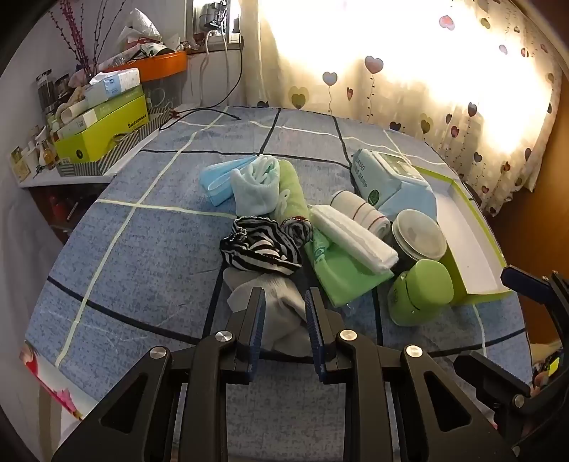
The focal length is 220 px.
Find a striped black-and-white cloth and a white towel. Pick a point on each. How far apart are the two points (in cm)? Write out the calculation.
Striped black-and-white cloth: at (258, 244), depth ~ 19.6 cm
White towel: at (366, 247), depth ~ 18.1 cm
Gap in the image plane ~ 9.5 cm
Depth gap = 19.6 - 18.1 = 1.5 cm
Distance = sqrt(gap in the image plane**2 + depth gap**2) = sqrt(9.5**2 + 1.5**2) = 9.6 cm
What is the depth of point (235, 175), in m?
0.239
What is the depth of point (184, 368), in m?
0.063
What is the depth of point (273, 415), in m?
0.134
